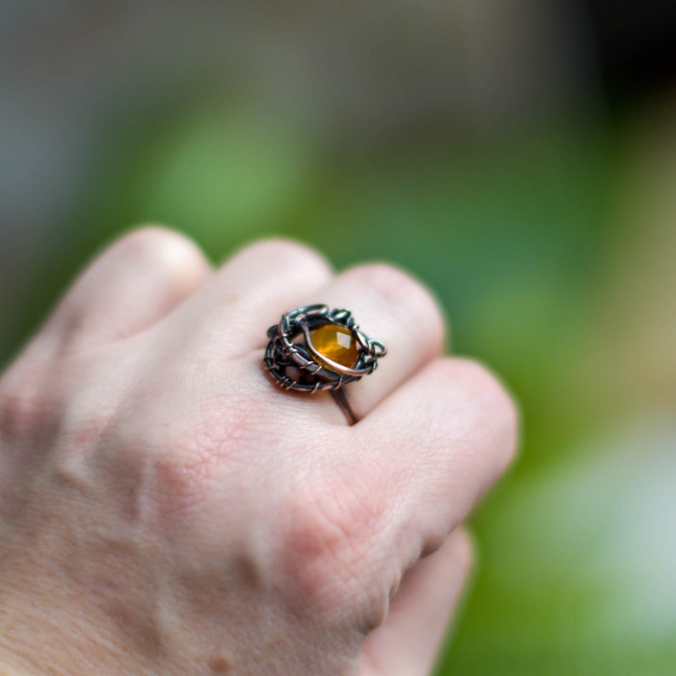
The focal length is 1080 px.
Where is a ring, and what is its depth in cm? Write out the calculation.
Location: (321, 352)
Opposite edges: (267, 336), (375, 368)
Apparent size = sqrt((375 - 267)^2 + (368 - 336)^2) = 113 px
Physical size: about 2.1 cm
Depth = focal length * physical size / apparent size = 1080 * 2.1 / 113 = 20.1 cm
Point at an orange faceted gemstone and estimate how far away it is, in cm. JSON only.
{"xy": [335, 344], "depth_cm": 20.2}
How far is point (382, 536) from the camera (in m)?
0.182
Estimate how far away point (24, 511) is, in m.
0.196
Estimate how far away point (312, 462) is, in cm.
18.6
